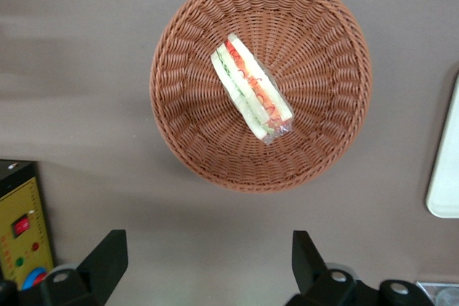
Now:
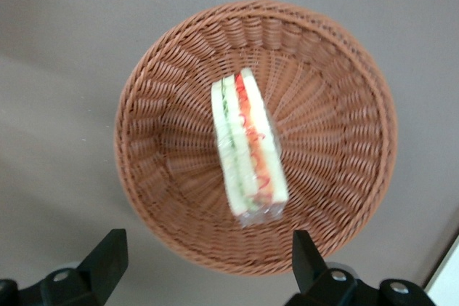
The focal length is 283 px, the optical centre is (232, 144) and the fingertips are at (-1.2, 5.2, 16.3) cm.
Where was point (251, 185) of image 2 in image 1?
[264, 115]
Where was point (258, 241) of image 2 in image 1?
[290, 161]
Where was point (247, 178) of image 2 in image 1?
[258, 111]
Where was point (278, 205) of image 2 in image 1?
[287, 122]
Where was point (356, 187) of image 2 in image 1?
[349, 92]
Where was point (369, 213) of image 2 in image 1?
[364, 107]
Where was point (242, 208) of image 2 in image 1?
[263, 133]
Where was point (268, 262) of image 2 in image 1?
[302, 172]
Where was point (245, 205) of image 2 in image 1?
[264, 130]
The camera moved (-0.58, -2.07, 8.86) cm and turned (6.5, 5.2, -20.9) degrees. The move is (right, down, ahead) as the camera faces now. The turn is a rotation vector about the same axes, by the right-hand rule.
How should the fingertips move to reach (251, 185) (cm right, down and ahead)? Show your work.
Same point in image 1: (264, 115)
Lens distortion: small
Without the rotation = (264, 115) rotated by (-6.5, -5.2, 20.9) degrees = (241, 155)
Parallax in y = 155 − 185 = -30 px
Pixels from centre = 155 − 144 = 11 px
Depth = (focal length × move down − pixels from centre × move ahead) ÷ parallax = (283 × (-2.07) − 11 × 8.86) ÷ (-30) = (-585.81 − 97.46) ÷ (-30) = -683.27 ÷ (-30) = 22.8 cm
Right of the camera = (x − centre x) × depth ÷ focal length = (251 − 232) × 22.8 ÷ 283 = 1.5 cm
Down from the camera = (y − centre y) × depth ÷ focal length = (185 − 144) × 22.8 ÷ 283 = 3.3 cm
Offset = (right, down, depth) − fingertips = (1.5, 3.3, 22.8) − (-1.2, 5.2, 16.3) = (2.7, -1.9, 6.5) cm
Between the fingers? no
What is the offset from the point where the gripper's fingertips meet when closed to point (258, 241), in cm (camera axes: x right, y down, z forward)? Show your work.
Same point in image 1: (290, 161)
Lens distortion: small
Without the rotation = (290, 161) rotated by (-6.5, -5.2, 20.9) degrees = (249, 208)
Parallax in y = 208 − 241 = -33 px
Pixels from centre = 208 − 144 = 64 px
Depth = (focal length × move down − pixels from centre × move ahead) ÷ parallax = (283 × (-2.07) − 64 × 8.86) ÷ (-33) = (-585.81 − 567.04) ÷ (-33) = -1152.85 ÷ (-33) = 34.9 cm
Right of the camera ≈ 3.1 cm
Down from the camera ≈ 12.1 cm
Offset = (right, down, depth) − fingertips = (3.1, 12.1, 34.9) − (-1.2, 5.2, 16.3) = (4.3, 6.9, 18.6) cm
Between the fingers? no
